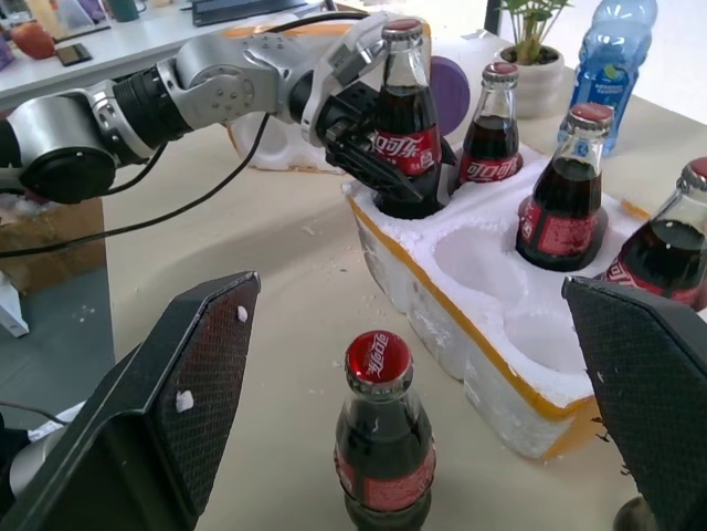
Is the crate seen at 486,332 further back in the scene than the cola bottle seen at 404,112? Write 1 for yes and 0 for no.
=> 0
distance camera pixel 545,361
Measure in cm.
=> 26
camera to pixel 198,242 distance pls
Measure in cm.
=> 51
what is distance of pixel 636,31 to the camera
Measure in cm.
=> 49
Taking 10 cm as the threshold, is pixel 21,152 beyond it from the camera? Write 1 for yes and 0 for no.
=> 1
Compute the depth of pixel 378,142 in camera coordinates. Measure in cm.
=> 33
